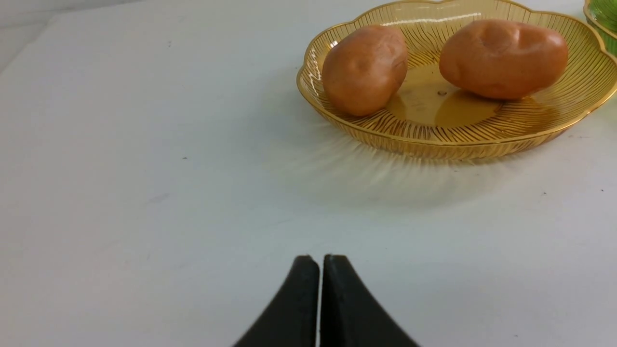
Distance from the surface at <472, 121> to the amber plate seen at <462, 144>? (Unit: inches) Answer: 3.1
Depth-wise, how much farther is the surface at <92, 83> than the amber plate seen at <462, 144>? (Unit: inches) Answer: 7.3
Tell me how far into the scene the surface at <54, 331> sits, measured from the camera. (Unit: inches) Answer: 10.1
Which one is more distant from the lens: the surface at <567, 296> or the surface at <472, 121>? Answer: surface at <472, 121>
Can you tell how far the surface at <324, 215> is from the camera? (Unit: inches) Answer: 12.2
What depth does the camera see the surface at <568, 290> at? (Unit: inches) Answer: 9.9
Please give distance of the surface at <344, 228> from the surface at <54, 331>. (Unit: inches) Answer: 7.4
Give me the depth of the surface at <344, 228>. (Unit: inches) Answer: 11.7
